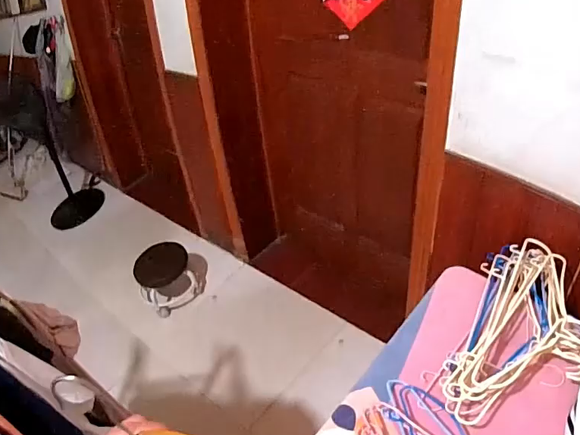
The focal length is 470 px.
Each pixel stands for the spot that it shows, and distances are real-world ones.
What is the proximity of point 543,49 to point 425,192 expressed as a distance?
21.06 inches

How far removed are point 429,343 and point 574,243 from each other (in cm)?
43.3

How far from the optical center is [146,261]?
2032mm

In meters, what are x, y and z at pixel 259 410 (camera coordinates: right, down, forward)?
(-0.129, 0.707, 1.635)

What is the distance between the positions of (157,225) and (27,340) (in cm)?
211.1

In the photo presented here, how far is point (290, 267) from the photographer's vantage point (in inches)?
83.17

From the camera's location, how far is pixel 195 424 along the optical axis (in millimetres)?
1672

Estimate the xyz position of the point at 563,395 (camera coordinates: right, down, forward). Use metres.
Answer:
(0.507, 0.316, 0.713)

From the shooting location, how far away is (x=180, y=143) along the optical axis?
2.016 metres

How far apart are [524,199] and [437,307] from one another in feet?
1.129

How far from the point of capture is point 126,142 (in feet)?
8.402

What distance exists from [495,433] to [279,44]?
4.878 ft

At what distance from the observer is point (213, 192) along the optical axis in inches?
79.79

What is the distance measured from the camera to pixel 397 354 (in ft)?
2.808

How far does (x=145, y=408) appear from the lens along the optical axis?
1.777m

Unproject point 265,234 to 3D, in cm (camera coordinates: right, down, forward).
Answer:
(-11.3, 7.7, 213.7)

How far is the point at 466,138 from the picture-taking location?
1.037m
